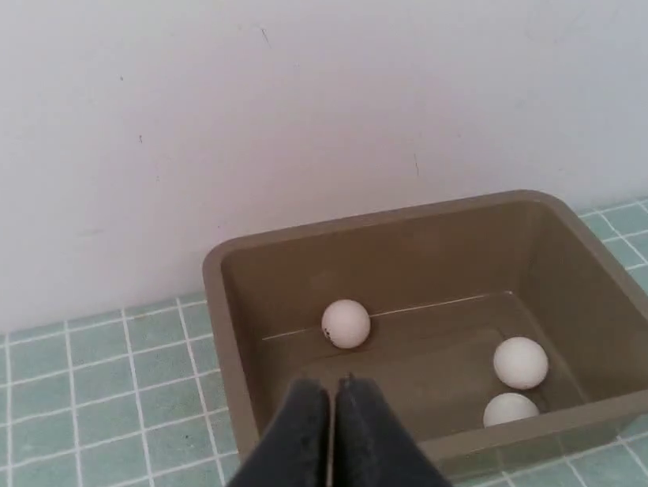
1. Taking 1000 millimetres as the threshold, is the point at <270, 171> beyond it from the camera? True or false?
false
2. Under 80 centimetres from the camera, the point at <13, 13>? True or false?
true
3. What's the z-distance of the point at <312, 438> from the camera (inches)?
approximately 3.7 inches
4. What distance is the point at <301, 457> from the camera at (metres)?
approximately 0.088 metres
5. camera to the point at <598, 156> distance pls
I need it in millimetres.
approximately 697 millimetres
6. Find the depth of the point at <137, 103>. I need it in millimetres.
approximately 497 millimetres
